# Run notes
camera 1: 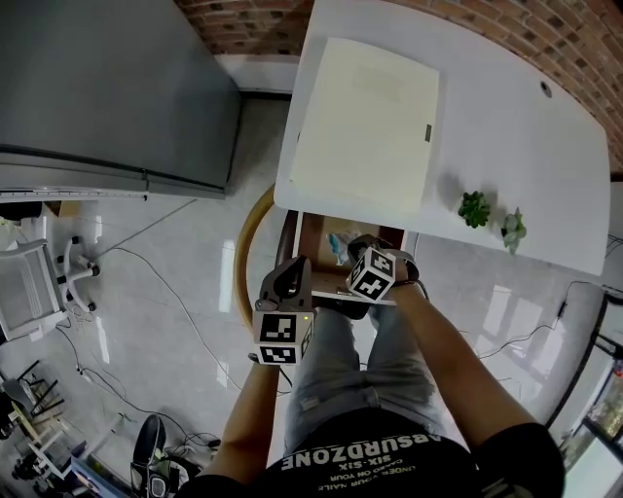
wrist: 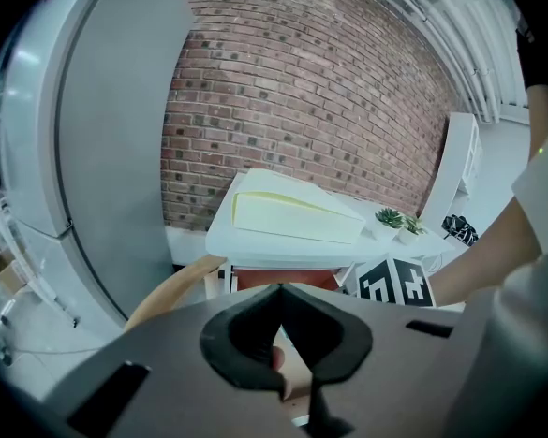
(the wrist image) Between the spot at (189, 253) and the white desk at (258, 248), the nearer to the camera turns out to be the white desk at (258, 248).
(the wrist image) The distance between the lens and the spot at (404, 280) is 10.1 centimeters.
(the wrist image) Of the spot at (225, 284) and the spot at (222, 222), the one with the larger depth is the spot at (225, 284).
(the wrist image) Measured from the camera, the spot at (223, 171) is 70.1 centimeters away.
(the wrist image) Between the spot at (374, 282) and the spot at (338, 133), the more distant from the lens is the spot at (338, 133).
